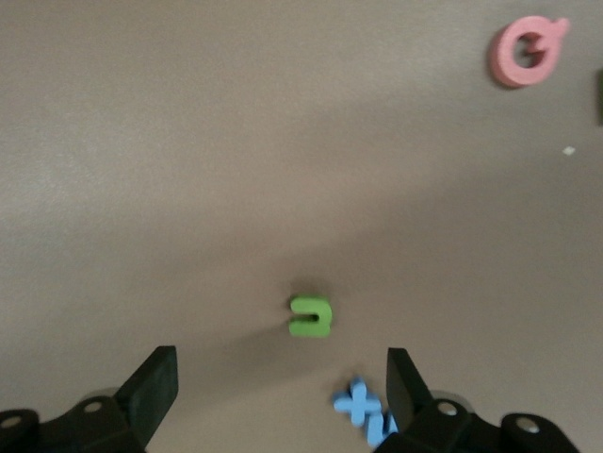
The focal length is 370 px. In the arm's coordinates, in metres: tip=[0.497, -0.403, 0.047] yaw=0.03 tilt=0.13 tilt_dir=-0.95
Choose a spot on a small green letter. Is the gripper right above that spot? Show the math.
Small green letter: pixel (312, 318)
Spot straight below the gripper: (280, 316)
Gap right in the picture ≈ 0.019 m
Gap up in the picture ≈ -0.002 m
Picture right, in the arm's axes = (cos(yaw), sin(yaw)) = (cos(0.03), sin(0.03)) = (1.000, 0.030)
Picture up, in the arm's axes = (-sin(yaw), cos(yaw)) = (-0.030, 1.000)
Move = gap right · picture right + gap up · picture up = 0.019 · (1.000, 0.030) + (-0.002) · (-0.030, 1.000) = (0.019, -0.001) m
New position = tip + move = (0.497, -0.403) + (0.019, -0.001) = (0.516, -0.404) m
Distance to move = √(0.019² + (-0.001)²) = 0.019 m
Lined up (within 0.02 m)? 0.019 < 0.02, so yes
